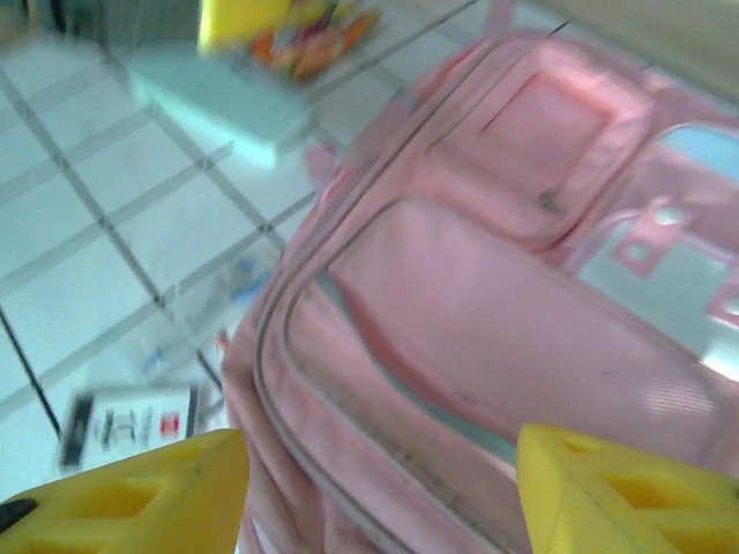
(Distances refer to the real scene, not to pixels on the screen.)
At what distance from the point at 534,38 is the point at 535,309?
237 mm

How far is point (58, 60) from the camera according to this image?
50.5 cm

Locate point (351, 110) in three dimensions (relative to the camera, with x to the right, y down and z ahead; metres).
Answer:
(-0.017, -0.166, 0.441)

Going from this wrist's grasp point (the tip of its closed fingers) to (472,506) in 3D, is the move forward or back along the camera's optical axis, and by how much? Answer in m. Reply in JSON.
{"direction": "forward", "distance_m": 0.111}

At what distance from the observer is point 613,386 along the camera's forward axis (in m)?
0.232

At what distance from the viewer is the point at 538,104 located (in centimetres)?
33.8

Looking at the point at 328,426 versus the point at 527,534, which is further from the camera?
the point at 328,426

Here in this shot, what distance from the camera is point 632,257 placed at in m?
0.275

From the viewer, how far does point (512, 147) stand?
326 mm

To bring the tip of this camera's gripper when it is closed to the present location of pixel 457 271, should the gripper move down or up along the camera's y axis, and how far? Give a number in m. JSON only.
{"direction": "up", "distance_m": 0.040}

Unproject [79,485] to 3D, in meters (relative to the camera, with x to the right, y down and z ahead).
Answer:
(-0.044, 0.031, 0.068)

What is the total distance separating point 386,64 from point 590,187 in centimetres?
26.8

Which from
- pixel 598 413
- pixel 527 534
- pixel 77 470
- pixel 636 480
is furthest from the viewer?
pixel 77 470

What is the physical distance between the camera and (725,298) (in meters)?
0.256

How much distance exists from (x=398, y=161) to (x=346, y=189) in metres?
0.043

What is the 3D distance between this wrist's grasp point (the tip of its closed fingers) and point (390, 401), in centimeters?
13.7

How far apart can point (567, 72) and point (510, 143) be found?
0.074 metres

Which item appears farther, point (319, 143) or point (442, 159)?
point (319, 143)

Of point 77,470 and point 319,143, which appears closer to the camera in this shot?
point 77,470

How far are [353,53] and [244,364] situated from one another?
36.5 centimetres

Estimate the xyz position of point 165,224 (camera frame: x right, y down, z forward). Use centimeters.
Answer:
(-17.3, -4.9, 38.6)

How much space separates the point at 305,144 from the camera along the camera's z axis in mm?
422

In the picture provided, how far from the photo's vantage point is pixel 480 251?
28.0 centimetres

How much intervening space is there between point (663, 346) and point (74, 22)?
12.15 inches

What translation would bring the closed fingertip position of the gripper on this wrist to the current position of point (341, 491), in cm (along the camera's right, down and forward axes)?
(-1.5, 6.6, 12.4)

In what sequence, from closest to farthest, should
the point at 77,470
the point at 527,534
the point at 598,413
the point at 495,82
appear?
the point at 527,534, the point at 598,413, the point at 77,470, the point at 495,82

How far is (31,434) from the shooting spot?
0.305m
